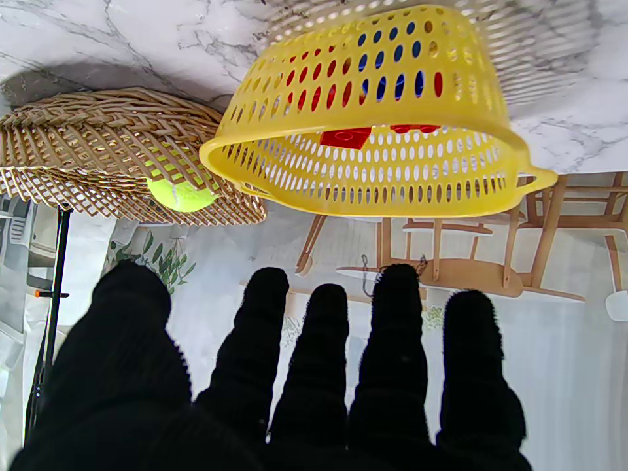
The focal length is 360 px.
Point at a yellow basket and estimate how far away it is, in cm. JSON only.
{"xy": [373, 74], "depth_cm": 13.9}
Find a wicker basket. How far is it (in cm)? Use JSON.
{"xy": [74, 151], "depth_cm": 24.4}
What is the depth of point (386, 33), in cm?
14.9
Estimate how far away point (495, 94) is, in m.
0.14
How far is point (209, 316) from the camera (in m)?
0.84
